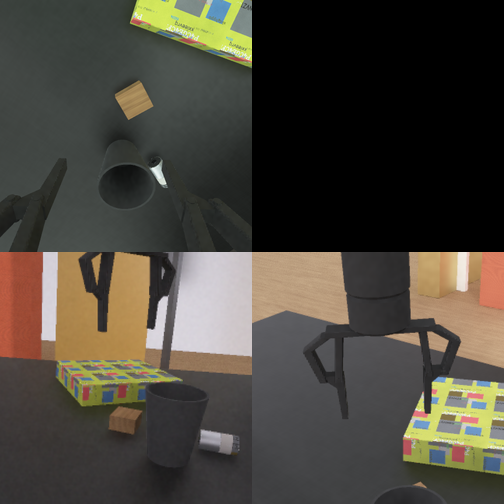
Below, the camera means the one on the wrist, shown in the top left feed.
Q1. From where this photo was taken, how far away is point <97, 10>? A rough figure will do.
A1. ~24 centimetres.

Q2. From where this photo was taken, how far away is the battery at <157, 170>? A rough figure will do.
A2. ~31 centimetres.

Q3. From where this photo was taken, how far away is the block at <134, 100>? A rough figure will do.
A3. ~27 centimetres.

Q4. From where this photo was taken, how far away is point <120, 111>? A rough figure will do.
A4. ~29 centimetres.

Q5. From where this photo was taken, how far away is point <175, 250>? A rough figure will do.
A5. ~42 centimetres.

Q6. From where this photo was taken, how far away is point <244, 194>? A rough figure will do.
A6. ~38 centimetres.

